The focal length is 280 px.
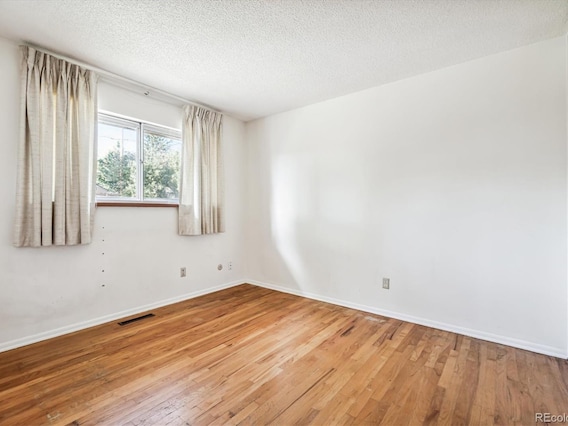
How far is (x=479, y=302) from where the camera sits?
8.23ft

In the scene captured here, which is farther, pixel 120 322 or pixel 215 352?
pixel 120 322

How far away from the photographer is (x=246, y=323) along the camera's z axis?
2800mm

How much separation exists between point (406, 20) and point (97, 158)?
292 cm

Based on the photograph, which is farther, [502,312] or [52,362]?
[502,312]

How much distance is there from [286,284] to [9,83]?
346cm

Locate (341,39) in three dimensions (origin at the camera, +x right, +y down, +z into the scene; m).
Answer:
(0.45, -1.37, 2.25)

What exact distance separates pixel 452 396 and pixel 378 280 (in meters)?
1.43

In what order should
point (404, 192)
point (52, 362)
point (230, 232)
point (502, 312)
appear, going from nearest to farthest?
point (52, 362)
point (502, 312)
point (404, 192)
point (230, 232)

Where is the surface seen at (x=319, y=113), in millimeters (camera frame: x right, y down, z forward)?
(445, -1252, 3562)

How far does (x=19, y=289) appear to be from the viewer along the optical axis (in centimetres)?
229

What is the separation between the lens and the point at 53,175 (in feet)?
7.86

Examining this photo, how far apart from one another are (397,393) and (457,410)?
0.31 m

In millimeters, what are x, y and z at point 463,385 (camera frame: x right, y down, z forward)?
(1136, 1093, 1807)

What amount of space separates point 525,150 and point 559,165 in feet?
0.80

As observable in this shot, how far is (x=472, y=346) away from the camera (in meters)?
2.33

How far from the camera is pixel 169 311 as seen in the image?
3.12 meters

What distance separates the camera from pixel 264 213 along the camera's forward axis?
418 cm

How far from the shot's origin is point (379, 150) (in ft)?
10.1

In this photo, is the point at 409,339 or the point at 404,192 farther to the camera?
the point at 404,192

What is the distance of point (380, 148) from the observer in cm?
306

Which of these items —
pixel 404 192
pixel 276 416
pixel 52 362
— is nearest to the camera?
pixel 276 416

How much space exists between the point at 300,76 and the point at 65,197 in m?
2.47
